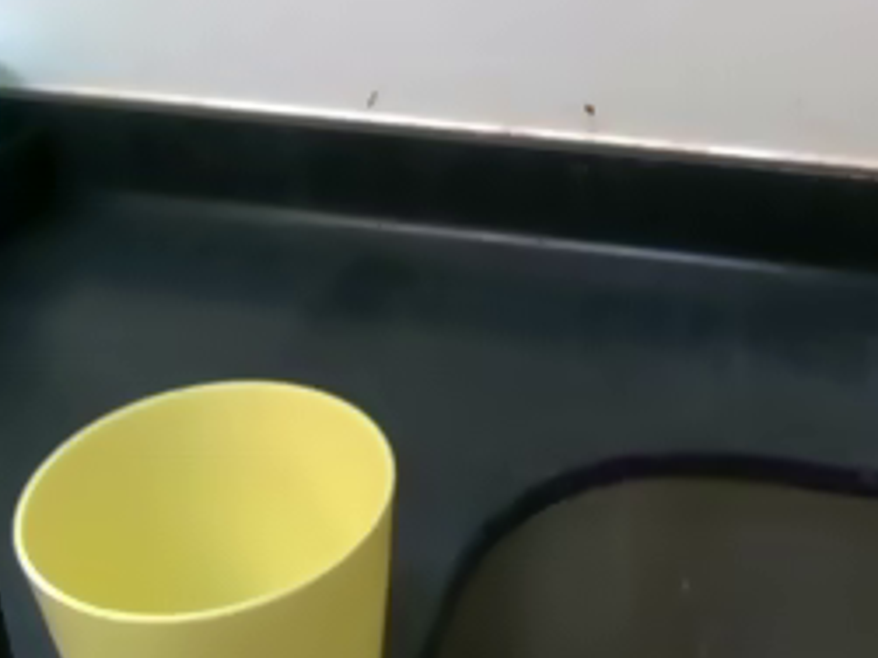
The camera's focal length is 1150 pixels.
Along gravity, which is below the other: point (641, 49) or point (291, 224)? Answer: point (291, 224)
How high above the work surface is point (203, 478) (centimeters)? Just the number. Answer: 6.6
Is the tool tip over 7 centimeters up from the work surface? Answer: Yes.
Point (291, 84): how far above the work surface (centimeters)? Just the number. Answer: 6.2
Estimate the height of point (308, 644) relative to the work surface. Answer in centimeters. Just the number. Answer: 6.6
